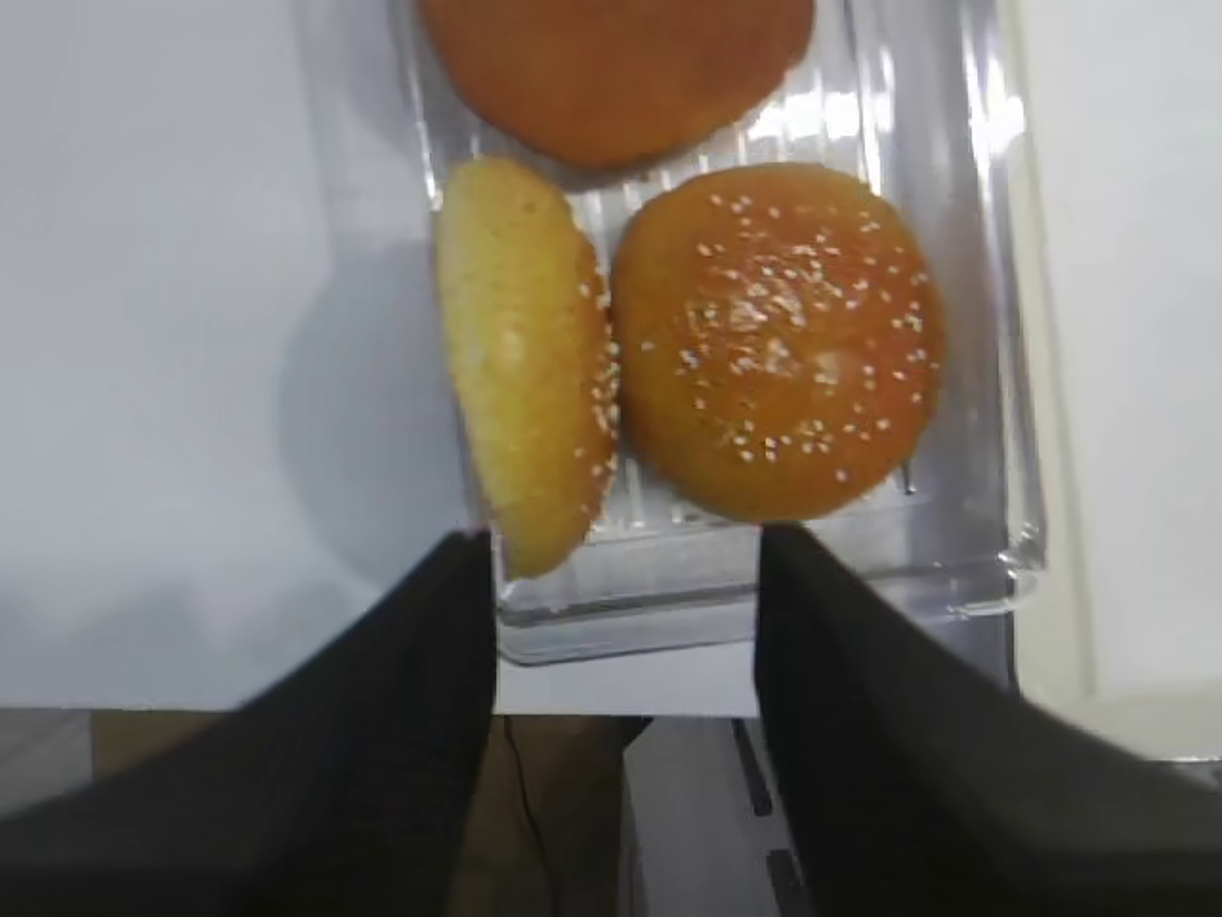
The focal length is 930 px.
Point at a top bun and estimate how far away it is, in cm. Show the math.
Position in the image: (600, 85)
Opposite edges: (457, 84), (778, 84)
Size in the image = 778 - 457 = 321 px
True size ≈ 8.1 cm
Depth = focal length * true size / size in the image = 930 * 8.1 / 321 = 23.5 cm
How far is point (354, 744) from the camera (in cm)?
6.9
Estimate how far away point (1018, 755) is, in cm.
6.7
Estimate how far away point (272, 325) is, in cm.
27.3
